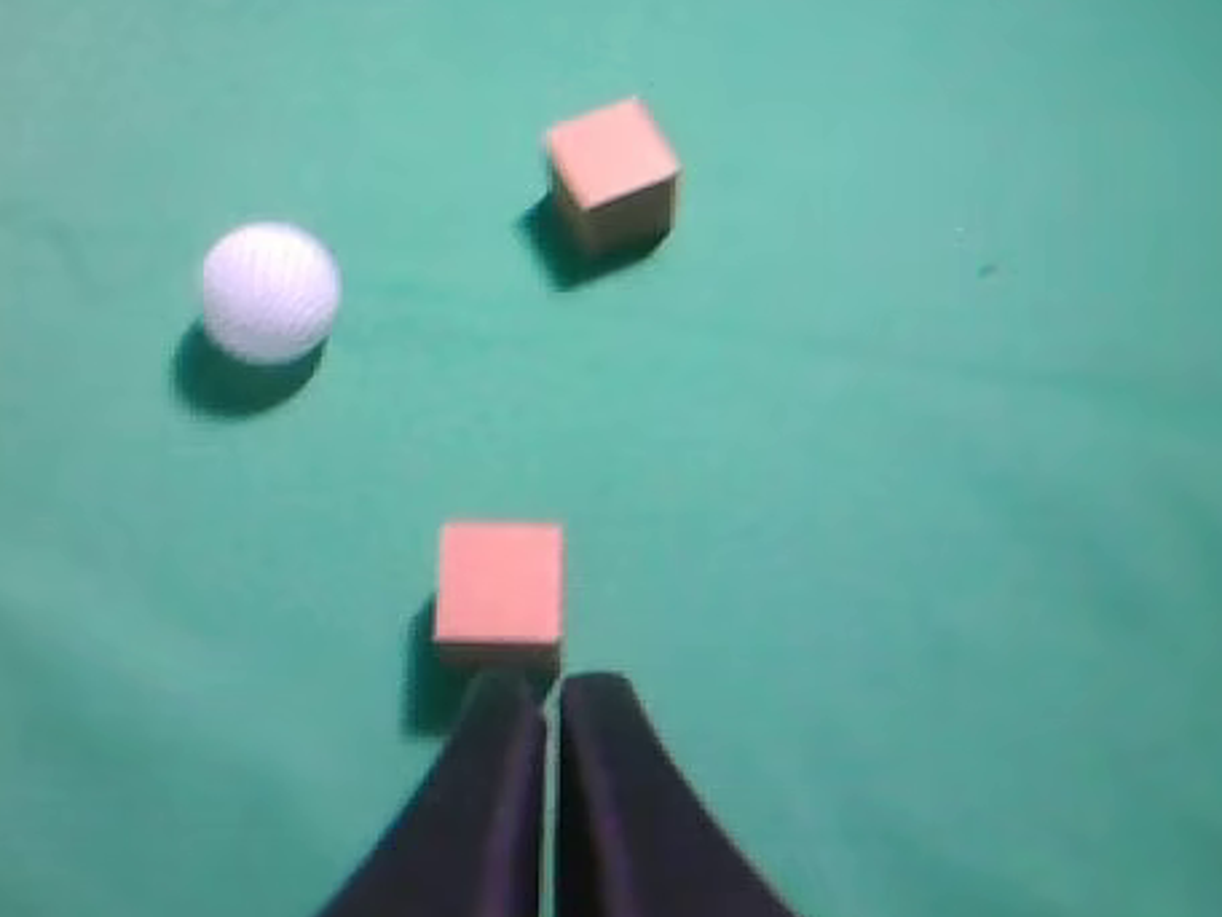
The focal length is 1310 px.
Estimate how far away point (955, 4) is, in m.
0.454
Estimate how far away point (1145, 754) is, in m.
0.335
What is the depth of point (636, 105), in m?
0.402
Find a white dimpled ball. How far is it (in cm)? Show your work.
Location: (269, 274)
Endpoints: (270, 223), (270, 363)
Span in pixels = 363 − 223 = 140 px
Physical span ≈ 4.0 cm
Depth = focal length × physical span ÷ span in pixels = 1310 × 4.0 ÷ 140 = 37.4 cm
